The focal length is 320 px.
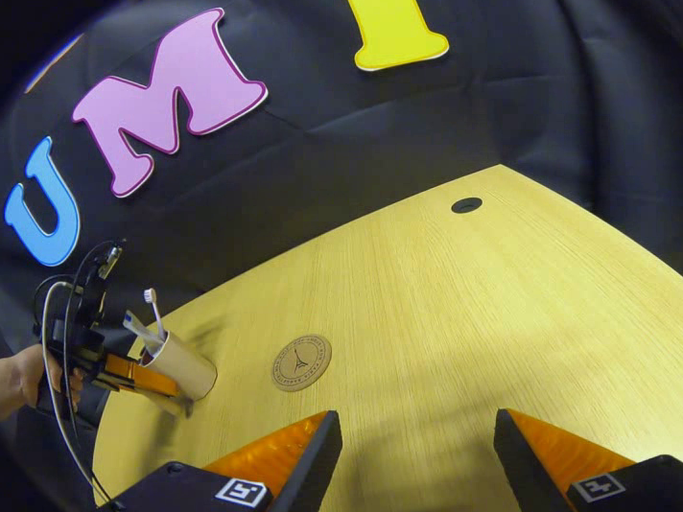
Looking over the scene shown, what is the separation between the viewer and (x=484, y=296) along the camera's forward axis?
30.2cm

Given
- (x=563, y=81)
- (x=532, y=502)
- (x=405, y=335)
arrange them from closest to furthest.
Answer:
(x=532, y=502)
(x=405, y=335)
(x=563, y=81)

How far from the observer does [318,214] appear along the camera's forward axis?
63.2cm

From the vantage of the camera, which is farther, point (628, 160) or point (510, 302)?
point (628, 160)

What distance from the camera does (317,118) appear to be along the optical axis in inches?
19.61

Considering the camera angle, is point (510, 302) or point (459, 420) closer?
point (459, 420)

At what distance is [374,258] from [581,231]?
1.021ft

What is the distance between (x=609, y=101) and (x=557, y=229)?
345mm

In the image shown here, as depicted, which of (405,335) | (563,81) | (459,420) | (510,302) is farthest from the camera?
(563,81)

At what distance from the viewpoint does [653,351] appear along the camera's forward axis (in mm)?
139

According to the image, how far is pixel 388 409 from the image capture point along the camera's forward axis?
24.4 cm

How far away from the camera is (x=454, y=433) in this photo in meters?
0.19

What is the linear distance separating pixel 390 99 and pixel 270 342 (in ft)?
1.63

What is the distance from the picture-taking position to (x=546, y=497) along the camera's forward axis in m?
0.05

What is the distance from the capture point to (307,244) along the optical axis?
2.206 ft

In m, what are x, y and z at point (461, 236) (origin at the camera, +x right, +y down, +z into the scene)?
(0.172, -0.035, 0.420)

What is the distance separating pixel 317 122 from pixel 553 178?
19.47 inches

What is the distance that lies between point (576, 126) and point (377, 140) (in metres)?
0.40

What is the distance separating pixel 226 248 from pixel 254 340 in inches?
11.31

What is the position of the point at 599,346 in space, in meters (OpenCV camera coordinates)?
(0.209, 0.083, 0.179)

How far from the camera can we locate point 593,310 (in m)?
0.21

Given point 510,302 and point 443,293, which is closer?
point 510,302

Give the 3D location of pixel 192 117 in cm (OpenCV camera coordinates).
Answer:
(-28.2, -28.0, 45.4)
